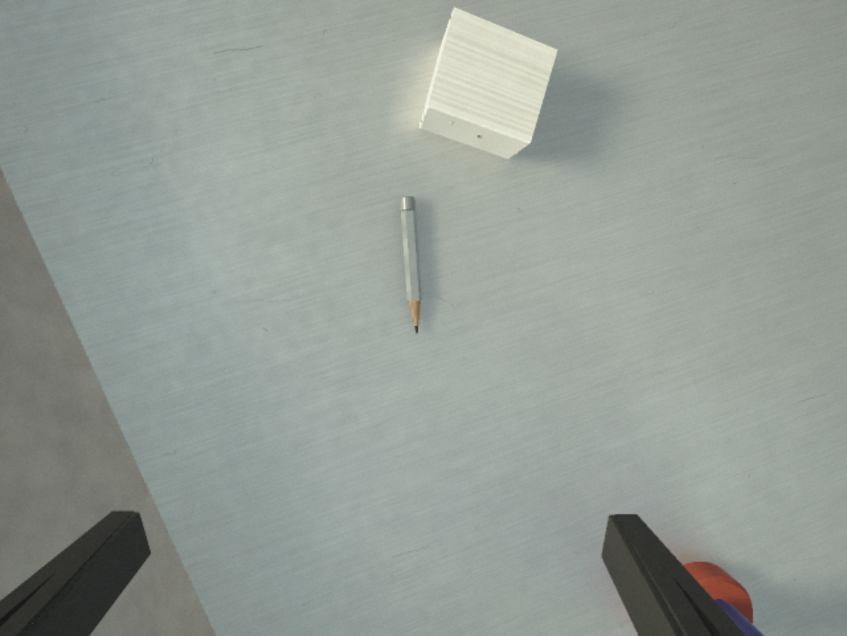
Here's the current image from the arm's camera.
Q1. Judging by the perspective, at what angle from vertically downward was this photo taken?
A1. 11 degrees

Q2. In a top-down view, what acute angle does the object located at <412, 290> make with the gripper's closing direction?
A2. 86 degrees

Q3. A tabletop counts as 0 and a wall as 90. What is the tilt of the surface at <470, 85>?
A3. 0 degrees

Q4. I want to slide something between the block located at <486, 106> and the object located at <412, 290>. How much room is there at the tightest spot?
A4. 4.5 cm

